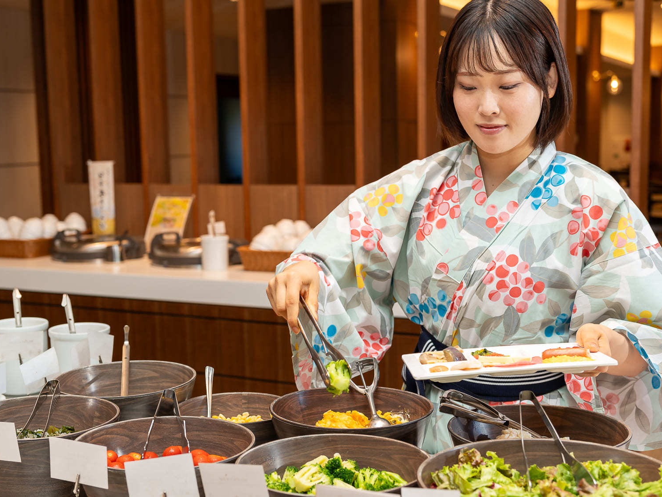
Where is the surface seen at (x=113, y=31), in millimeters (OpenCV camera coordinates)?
(-1162, -1160, 3964)

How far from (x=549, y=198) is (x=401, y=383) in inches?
63.5

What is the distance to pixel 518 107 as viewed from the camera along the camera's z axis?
1.20 meters

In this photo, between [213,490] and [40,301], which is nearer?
[213,490]

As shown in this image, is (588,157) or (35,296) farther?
(588,157)

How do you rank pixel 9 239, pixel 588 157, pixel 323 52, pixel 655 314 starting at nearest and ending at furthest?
pixel 655 314 < pixel 9 239 < pixel 323 52 < pixel 588 157

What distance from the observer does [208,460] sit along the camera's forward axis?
3.45 ft

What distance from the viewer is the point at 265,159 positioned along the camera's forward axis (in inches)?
145

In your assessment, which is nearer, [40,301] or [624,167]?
[40,301]

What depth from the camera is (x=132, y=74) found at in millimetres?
4551

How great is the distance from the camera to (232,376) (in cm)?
304

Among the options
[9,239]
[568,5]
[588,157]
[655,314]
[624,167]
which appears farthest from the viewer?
[624,167]

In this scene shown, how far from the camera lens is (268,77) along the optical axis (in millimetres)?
6760

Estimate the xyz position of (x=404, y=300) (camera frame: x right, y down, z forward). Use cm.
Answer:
(14, 10, 145)

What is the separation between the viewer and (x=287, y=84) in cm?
671

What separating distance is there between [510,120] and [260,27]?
2.63 m

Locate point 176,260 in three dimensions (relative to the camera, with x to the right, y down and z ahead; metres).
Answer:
(-0.67, 0.05, 3.26)

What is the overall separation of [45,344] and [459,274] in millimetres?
993

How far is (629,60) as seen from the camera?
38.5ft

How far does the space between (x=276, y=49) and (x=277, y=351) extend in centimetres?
441

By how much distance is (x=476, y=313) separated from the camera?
1.27 m

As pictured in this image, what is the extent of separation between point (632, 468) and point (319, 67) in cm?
281

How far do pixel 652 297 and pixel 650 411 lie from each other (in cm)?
20
